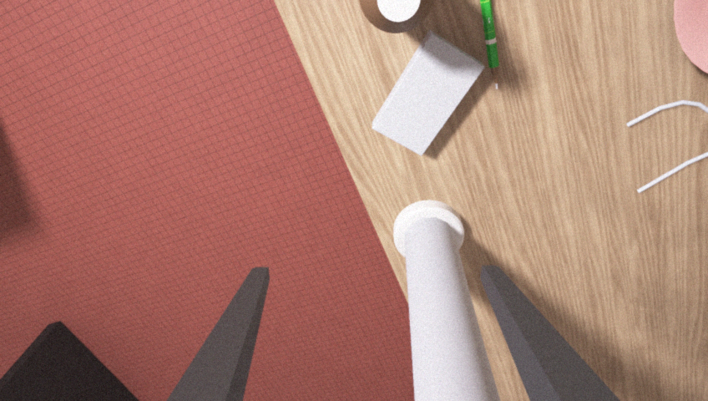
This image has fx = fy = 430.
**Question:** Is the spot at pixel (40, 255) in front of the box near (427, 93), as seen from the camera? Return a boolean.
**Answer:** False

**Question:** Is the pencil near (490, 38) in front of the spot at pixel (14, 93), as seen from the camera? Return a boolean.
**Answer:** True

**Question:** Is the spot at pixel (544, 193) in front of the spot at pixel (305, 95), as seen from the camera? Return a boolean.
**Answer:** True

